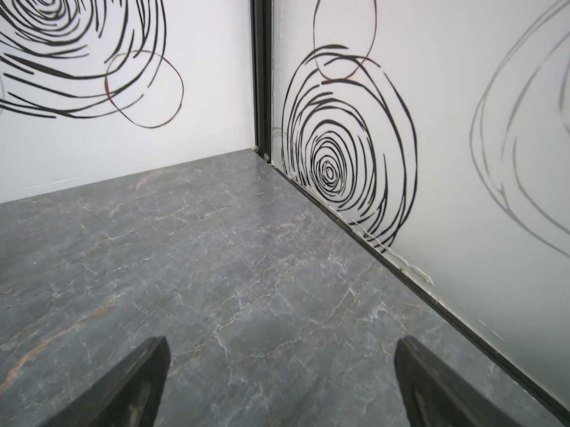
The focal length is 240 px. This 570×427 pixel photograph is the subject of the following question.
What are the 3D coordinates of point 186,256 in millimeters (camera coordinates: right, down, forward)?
(-119, 48, 286)

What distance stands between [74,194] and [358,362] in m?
0.460

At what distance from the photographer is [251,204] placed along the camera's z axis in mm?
368

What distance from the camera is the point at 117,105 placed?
1.318 feet

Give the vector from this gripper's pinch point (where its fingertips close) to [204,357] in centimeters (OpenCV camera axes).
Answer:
(-6.7, 6.3, 10.5)

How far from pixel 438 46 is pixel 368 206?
192 millimetres

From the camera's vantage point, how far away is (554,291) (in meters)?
0.202

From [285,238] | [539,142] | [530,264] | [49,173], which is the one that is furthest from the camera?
[49,173]

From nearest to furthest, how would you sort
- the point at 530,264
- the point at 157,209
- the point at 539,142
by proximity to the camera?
1. the point at 539,142
2. the point at 530,264
3. the point at 157,209

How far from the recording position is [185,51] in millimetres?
422

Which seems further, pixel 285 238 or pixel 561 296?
pixel 285 238

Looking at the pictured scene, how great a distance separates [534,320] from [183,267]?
0.347 meters

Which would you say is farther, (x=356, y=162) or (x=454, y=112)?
(x=356, y=162)

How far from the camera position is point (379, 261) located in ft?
0.937

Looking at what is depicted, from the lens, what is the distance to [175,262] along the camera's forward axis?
277 mm

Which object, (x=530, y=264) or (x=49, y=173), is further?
(x=49, y=173)

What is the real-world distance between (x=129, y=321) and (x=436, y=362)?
0.247 m

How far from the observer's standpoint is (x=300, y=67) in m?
0.411

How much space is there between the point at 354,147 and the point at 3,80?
19.78 inches

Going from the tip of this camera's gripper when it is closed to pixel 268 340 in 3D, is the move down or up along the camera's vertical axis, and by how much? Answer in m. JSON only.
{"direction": "down", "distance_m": 0.055}

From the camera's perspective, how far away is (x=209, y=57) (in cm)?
44.5

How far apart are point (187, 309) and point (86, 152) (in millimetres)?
353

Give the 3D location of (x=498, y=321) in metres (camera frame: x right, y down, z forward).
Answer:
(0.217, 0.103, 0.246)

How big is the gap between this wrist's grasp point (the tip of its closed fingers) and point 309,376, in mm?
122

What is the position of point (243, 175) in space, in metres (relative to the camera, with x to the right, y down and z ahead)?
(-0.077, -0.064, 0.434)

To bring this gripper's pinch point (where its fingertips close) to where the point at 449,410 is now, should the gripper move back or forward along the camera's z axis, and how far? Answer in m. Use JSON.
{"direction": "back", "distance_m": 0.028}

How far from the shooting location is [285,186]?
40.9cm
